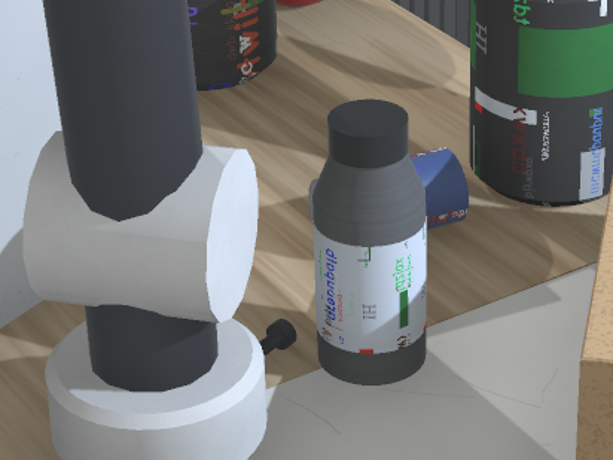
Straight-line distance, the spot at (517, 101) to the spot at (594, 51)?
(1) 0.059 meters
(2) 0.040 meters

(2)

Find the distance between the spot at (595, 164) and the bottle near (369, 247).
(1) 0.793 meters
(2) 1.718 meters
(3) 0.366 meters
(4) 0.169 meters

(4)

So how far away from us is the spot at (595, 164) in this picture?
(1) 0.902 meters
(2) 1.424 meters
(3) 0.362 meters
(4) 0.571 meters

(1)

